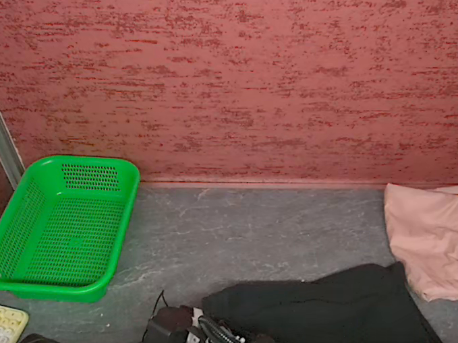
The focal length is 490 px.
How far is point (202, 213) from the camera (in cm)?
118.6
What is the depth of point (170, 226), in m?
1.16
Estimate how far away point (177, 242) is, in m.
1.12
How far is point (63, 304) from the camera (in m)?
1.03
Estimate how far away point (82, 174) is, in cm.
117.8
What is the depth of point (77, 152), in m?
1.20
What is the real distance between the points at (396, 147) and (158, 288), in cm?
65.3
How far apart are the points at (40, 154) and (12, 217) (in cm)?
21.0
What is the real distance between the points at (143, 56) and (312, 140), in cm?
42.9
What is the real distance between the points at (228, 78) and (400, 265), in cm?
54.0
